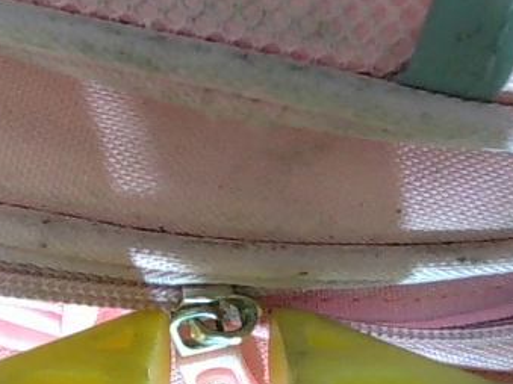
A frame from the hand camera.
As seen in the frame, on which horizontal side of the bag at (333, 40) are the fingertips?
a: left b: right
a
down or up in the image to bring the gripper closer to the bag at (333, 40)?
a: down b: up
b
